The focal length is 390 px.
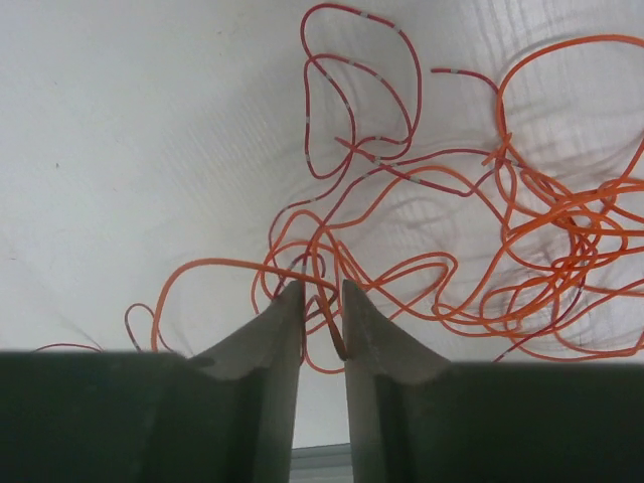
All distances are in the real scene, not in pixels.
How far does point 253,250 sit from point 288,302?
0.10m

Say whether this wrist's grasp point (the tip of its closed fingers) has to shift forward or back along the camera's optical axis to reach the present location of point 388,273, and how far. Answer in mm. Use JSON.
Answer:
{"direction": "forward", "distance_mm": 57}

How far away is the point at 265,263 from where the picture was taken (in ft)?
0.73

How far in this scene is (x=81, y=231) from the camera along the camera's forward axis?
0.800ft

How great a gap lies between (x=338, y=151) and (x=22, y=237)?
0.23 meters

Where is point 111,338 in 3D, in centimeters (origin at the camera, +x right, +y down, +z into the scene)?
(-15.9, 6.9, 29.1)

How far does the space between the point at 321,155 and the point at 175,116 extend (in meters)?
0.07

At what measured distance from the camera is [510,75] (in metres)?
0.15

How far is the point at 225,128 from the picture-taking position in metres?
0.19

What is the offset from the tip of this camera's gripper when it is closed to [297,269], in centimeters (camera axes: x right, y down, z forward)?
(-1.3, -0.5, 7.0)

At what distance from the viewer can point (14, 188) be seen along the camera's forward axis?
0.24m

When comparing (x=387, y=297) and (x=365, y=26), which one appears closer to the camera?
(x=365, y=26)

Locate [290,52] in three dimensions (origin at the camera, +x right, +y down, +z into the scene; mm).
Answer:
(-14, -81, 164)

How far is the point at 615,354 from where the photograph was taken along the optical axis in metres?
0.20

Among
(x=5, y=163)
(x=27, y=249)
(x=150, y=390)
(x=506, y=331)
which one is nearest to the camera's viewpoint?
(x=150, y=390)

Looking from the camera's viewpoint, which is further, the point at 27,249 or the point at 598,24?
the point at 27,249

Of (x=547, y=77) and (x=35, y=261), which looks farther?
(x=35, y=261)

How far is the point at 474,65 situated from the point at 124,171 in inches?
7.12

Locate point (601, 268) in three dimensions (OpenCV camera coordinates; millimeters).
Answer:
(128, 10, 179)

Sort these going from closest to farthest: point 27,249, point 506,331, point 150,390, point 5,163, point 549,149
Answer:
point 150,390
point 549,149
point 506,331
point 5,163
point 27,249

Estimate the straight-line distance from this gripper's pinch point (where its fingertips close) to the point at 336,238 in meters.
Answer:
0.06

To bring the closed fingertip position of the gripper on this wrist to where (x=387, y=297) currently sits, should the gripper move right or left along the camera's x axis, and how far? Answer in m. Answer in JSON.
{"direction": "right", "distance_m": 0.037}

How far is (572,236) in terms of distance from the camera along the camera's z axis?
0.17 meters

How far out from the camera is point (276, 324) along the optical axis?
0.331 feet

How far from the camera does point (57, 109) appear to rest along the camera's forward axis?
0.20m

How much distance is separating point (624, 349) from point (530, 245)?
0.08m

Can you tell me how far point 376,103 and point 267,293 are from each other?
125 millimetres
